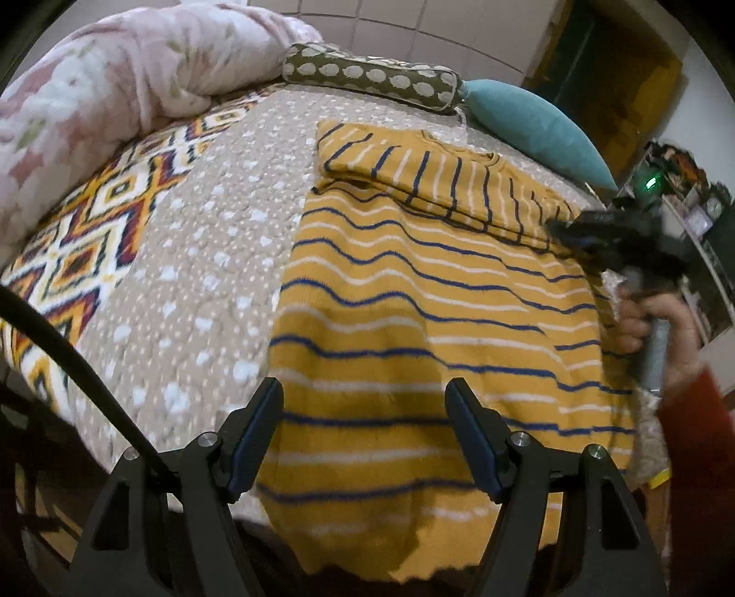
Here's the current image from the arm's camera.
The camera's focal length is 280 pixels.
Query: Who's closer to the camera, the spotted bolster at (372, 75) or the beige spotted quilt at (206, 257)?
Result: The beige spotted quilt is nearer the lens.
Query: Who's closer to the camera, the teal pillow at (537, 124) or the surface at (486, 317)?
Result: The surface at (486, 317) is nearer the lens.
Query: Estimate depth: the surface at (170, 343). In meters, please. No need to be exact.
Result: The camera is 0.14 m from the surface at (170, 343).
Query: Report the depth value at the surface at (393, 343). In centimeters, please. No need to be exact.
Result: Somewhere near 16 cm.
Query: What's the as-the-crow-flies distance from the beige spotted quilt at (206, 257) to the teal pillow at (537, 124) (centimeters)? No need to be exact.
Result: The distance is about 66 cm.
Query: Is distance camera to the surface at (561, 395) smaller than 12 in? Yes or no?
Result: Yes.
